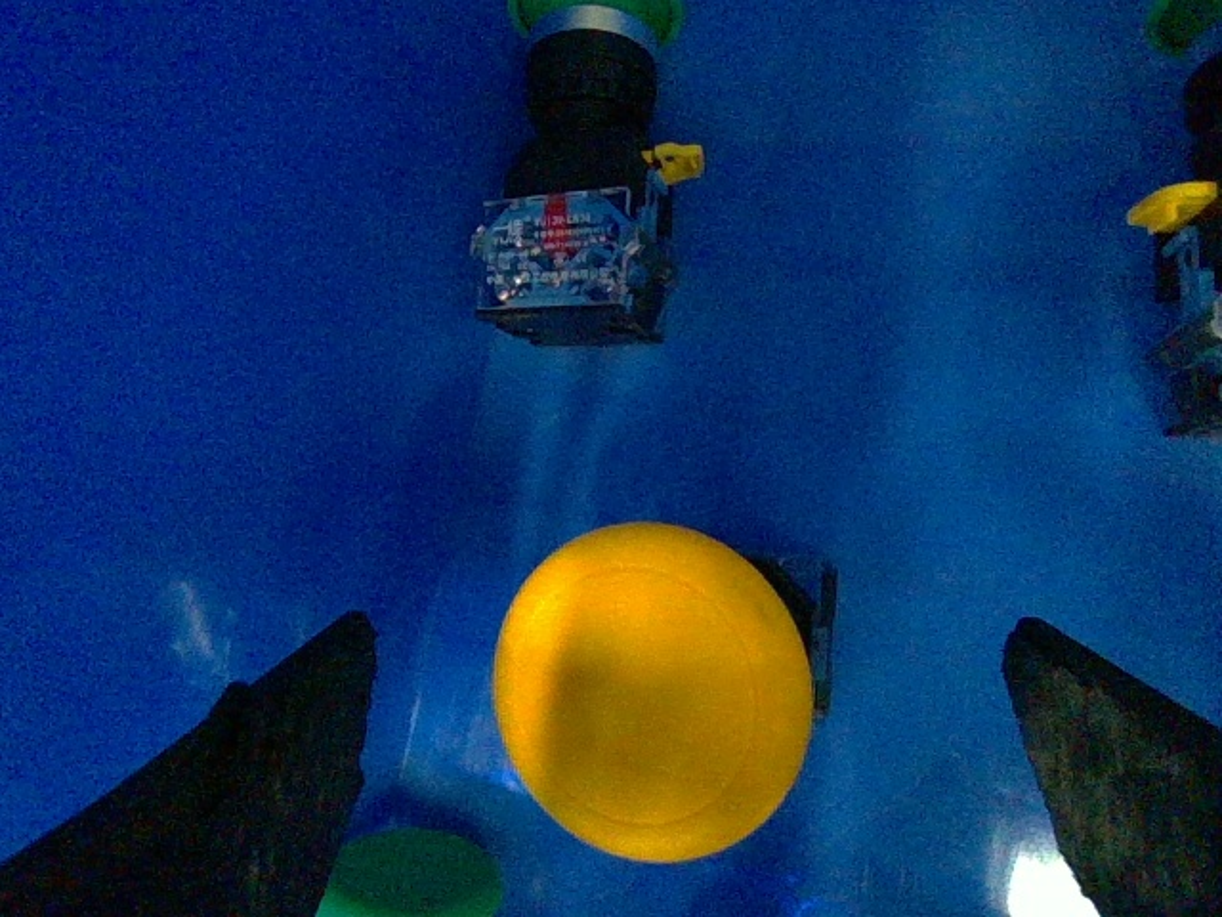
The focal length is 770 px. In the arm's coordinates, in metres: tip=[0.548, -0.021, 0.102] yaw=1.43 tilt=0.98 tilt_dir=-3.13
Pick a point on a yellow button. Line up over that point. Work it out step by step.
Yellow button: pixel (655, 690)
Where the gripper would land: (678, 627)
Offset right in the image ≈ -0.002 m
Offset up in the image ≈ -0.009 m
Image right, in the arm's axes = (cos(yaw), sin(yaw)) = (cos(1.43), sin(1.43)) = (0.140, 0.990)
Image up, in the arm's axes = (-sin(yaw), cos(yaw)) = (-0.990, 0.140)
Move = offset right · image right + offset up · image up = -0.002 · (0.140, 0.990) + (-0.009) · (-0.990, 0.140) = (0.009, -0.003) m
Target = tip + move = (0.548, -0.021) + (0.009, -0.003) = (0.557, -0.024) m
Distance to move = √(0.009² + (-0.003)²) = 0.009 m
Lined up before moving (within 0.02 m)? 0.009 < 0.02, so yes
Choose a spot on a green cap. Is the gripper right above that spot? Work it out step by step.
Green cap: pixel (411, 874)
Where the gripper would land: (678, 627)
Offset right in the image ≈ -0.062 m
Offset up in the image ≈ -0.033 m
Image right, in the arm's axes = (cos(yaw), sin(yaw)) = (cos(1.43), sin(1.43)) = (0.140, 0.990)
Image up, in the arm's axes = (-sin(yaw), cos(yaw)) = (-0.990, 0.140)
Move = offset right · image right + offset up · image up = -0.062 · (0.140, 0.990) + (-0.033) · (-0.990, 0.140) = (0.024, -0.066) m
Target = tip + move = (0.548, -0.021) + (0.024, -0.066) = (0.572, -0.087) m
Distance to move = √(0.024² + (-0.066)²) = 0.070 m
Lined up (within 0.02 m)? 0.070 ≥ 0.02, so no
